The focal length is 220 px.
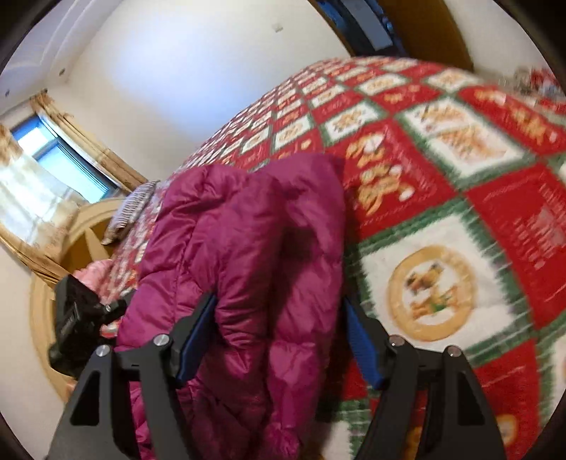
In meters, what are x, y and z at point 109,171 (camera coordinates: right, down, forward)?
(-1.635, -0.680, 1.564)

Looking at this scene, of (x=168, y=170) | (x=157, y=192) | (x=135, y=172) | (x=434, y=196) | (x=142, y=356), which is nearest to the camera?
(x=142, y=356)

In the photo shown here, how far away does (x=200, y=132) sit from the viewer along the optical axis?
1.967 metres

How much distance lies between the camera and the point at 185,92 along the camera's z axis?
164.0 centimetres

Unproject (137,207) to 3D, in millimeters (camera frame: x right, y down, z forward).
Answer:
(-1061, -255, 1391)

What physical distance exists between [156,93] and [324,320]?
2468 mm

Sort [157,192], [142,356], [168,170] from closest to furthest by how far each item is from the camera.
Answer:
[142,356] → [157,192] → [168,170]

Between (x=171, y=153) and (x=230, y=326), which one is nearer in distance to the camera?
(x=230, y=326)

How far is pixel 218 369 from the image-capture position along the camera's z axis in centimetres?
9.3

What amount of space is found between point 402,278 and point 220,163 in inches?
21.04

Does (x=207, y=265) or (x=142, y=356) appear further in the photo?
(x=207, y=265)

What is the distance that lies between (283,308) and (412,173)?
142 mm

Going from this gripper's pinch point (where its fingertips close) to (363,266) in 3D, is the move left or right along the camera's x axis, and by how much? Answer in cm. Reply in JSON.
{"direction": "right", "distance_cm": 5.5}

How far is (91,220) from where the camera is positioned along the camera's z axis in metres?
1.295

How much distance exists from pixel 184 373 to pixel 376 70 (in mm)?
558

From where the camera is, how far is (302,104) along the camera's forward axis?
44.4cm

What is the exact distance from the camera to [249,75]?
64.21 inches

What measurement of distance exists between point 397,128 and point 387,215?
0.401ft

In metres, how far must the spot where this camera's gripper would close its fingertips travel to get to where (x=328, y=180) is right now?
0.084

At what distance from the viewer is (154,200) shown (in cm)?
119.0

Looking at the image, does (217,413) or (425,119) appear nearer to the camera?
(217,413)

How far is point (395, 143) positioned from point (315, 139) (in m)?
0.137

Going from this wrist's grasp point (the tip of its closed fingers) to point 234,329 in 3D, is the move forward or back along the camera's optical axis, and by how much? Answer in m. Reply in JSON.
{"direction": "back", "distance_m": 0.031}

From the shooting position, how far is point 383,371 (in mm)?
61

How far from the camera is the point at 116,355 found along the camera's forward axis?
6.1 centimetres

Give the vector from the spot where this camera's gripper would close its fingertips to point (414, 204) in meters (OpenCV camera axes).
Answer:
(0.095, -0.062, 0.002)

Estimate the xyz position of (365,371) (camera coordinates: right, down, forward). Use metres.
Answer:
(0.036, 0.053, 0.072)
